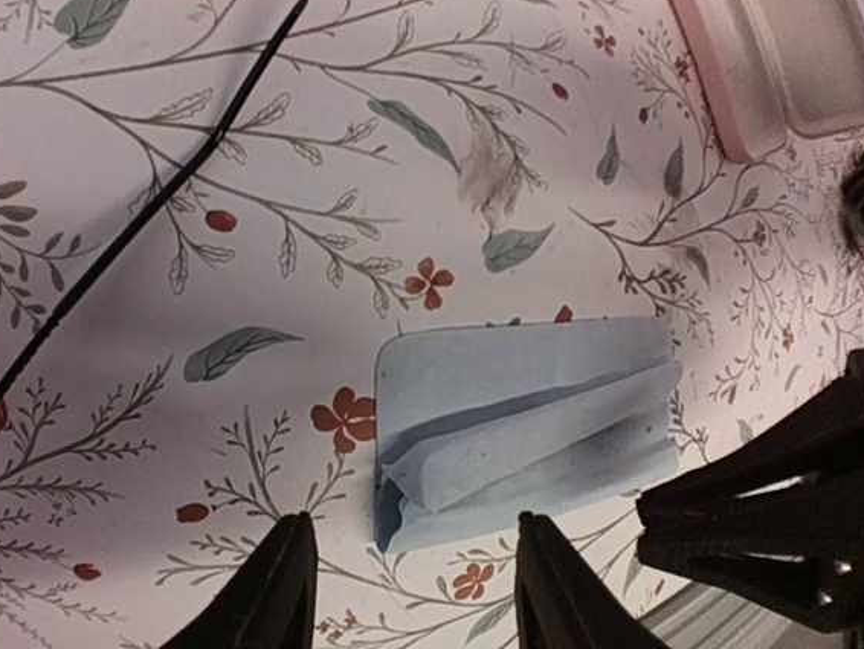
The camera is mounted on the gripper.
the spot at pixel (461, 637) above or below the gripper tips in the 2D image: Below.
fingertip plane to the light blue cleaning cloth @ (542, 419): 7.1 centimetres.
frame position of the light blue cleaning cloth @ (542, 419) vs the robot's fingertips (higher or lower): Higher.
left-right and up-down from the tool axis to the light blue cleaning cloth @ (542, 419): 4.4 centimetres right, 3.1 centimetres down.
